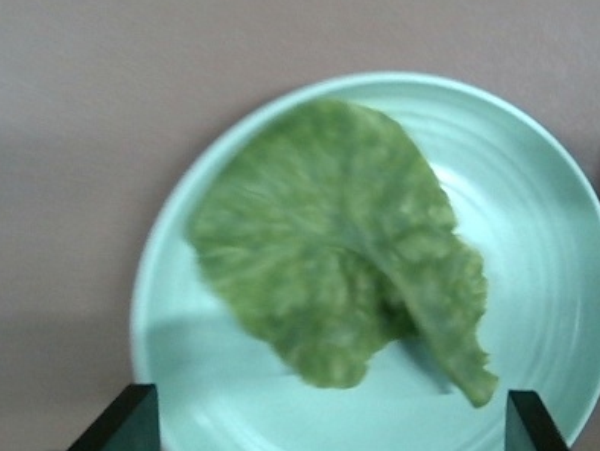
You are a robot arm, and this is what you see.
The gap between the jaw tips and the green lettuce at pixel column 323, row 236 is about 9 centimetres.
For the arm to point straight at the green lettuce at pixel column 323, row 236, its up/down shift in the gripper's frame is 4 centimetres up.
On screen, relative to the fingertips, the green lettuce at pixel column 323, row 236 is higher.
